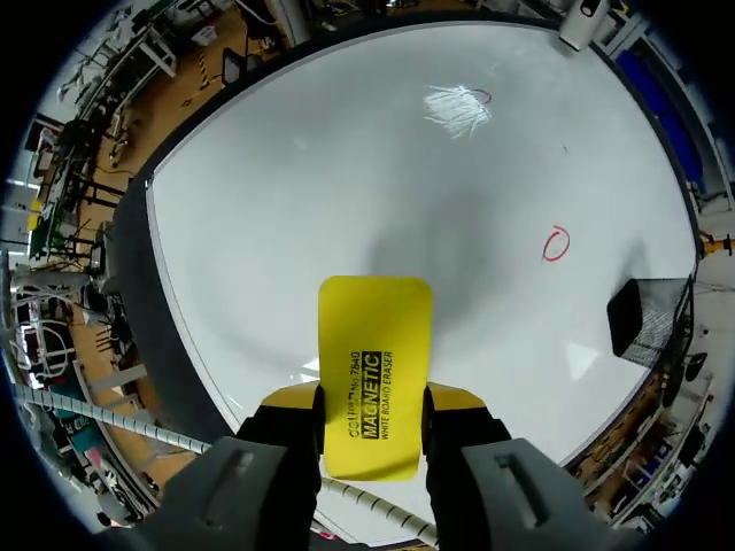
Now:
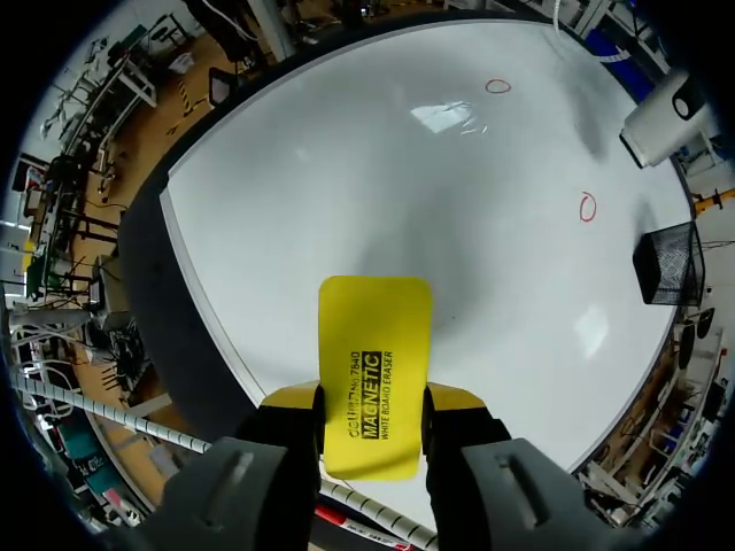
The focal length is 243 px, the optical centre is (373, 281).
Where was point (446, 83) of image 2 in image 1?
[412, 92]
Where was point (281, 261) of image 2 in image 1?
[226, 270]
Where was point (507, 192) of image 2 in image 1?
[449, 221]
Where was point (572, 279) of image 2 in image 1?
[515, 324]
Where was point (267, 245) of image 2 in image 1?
[217, 254]
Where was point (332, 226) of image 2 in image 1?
[267, 244]
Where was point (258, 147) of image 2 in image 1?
[222, 159]
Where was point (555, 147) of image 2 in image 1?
[530, 171]
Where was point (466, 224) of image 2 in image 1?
[392, 254]
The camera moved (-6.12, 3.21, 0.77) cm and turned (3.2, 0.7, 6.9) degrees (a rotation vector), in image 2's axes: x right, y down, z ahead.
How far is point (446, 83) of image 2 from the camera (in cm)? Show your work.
Same point in image 1: (412, 92)
Lens distortion: too large to triangulate
Depth by eye ≈ 17.9 cm
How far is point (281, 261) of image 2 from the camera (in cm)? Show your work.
Same point in image 1: (226, 270)
Lens distortion: too large to triangulate
Depth by eye ≈ 17.7 cm
